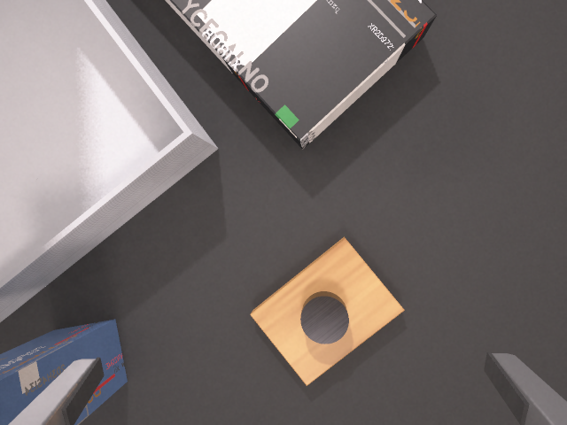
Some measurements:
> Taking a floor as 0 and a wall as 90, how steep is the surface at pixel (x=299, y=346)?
~0°
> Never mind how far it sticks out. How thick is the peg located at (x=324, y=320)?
~2 cm
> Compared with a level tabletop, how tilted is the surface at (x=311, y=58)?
~0°
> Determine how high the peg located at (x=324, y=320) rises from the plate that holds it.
~1 cm
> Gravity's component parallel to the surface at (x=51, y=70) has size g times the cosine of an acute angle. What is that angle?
~90°
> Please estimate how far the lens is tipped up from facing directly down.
~5°
